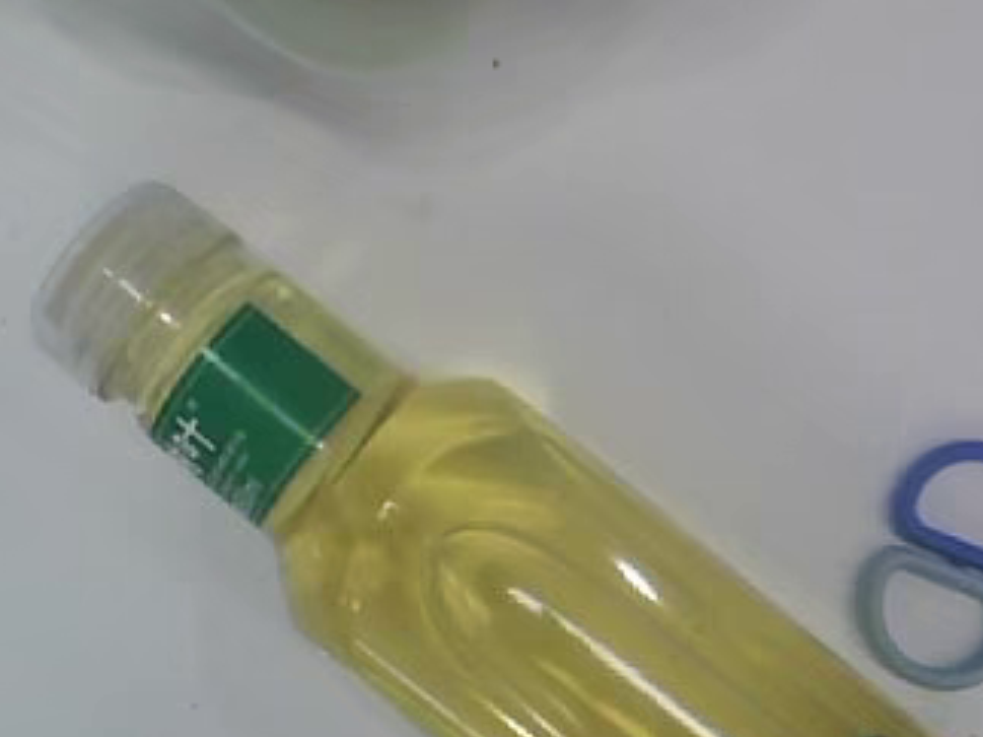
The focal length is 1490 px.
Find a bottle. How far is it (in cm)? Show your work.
Pixel: (500, 586)
Endpoints: (414, 716), (615, 479)
Size in pixels = sqrt((615 - 414)**2 + (716 - 479)**2) = 311 px
Physical size ~ 5.6 cm
Distance = focal length * physical size / size in pixels = 1490 * 5.6 / 311 = 26.8 cm
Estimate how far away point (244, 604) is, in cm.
31.8
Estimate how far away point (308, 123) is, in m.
0.318
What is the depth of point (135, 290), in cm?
27.2
